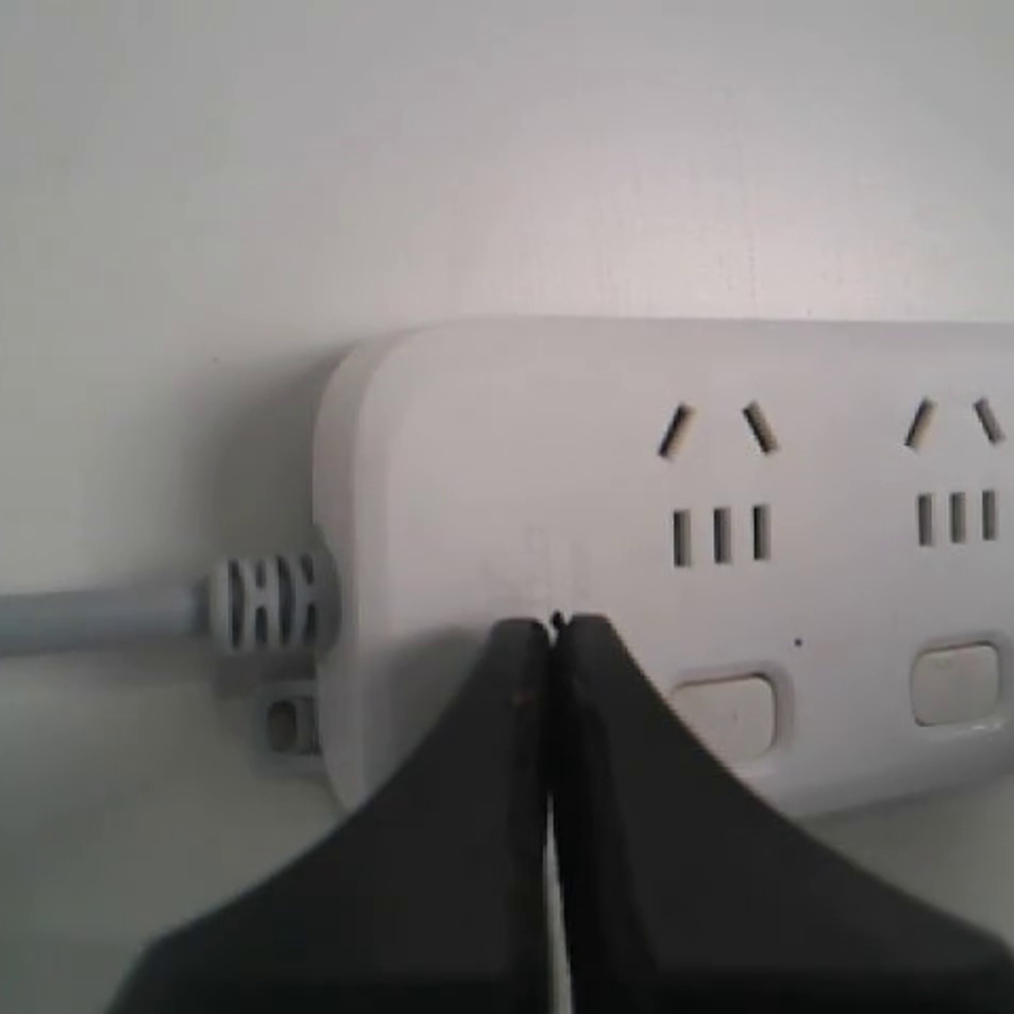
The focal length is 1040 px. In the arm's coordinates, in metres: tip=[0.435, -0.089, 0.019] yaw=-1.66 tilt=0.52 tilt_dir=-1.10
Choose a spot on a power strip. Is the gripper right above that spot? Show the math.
Power strip: pixel (907, 558)
Where the gripper would land: (437, 652)
Offset right in the image ≈ 0.063 m
Offset up in the image ≈ 0.014 m
Image right, in the arm's axes = (cos(yaw), sin(yaw)) = (cos(-1.66), sin(-1.66)) = (-0.089, -0.996)
Image up, in the arm's axes = (-sin(yaw), cos(yaw)) = (0.996, -0.089)
Move = offset right · image right + offset up · image up = 0.063 · (-0.089, -0.996) + 0.014 · (0.996, -0.089) = (0.008, -0.064) m
New position = tip + move = (0.435, -0.089) + (0.008, -0.064) = (0.443, -0.153) m
Length of the move = √(0.008² + (-0.064)²) = 0.064 m
Lined up (within 0.02 m)? 0.064 ≥ 0.02, so no
